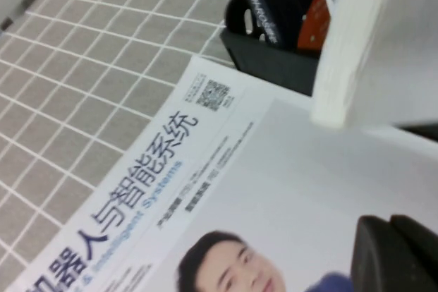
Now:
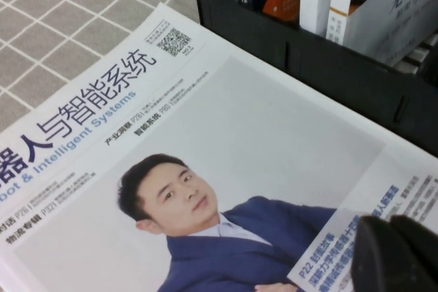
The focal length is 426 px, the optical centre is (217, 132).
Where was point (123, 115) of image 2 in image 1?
[172, 190]
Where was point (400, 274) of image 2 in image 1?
on the gripper
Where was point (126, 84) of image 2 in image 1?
[171, 153]
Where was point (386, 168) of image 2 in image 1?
out of view
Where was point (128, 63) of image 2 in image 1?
[170, 129]
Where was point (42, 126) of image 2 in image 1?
[97, 217]
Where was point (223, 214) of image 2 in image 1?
out of view
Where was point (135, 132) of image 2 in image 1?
[185, 208]
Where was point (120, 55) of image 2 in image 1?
[162, 121]
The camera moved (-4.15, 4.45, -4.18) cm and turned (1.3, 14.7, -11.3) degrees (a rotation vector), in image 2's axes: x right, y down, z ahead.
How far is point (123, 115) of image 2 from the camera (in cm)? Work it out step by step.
Same point in image 1: (172, 190)
Lens distortion: small
With the camera's turn undone = (172, 190) rotated by (-1.3, -14.7, 11.3) degrees = (44, 182)
Shift in x = 44 − 123 = -79 px
Pixels from centre = 44 − 217 = -173 px
Depth = (focal length × move right − pixels from centre × move ahead) / shift = (426 × (-4.15) − (-173) × (-4.18)) / (-79) = (-1767.9 − 723.14) / (-79) = -2491.04 / (-79) = 31.5 cm
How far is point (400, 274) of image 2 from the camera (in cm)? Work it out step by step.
Same point in image 1: it moves with the camera, so can't triangulate
Depth by eye ≈ 8.5 cm
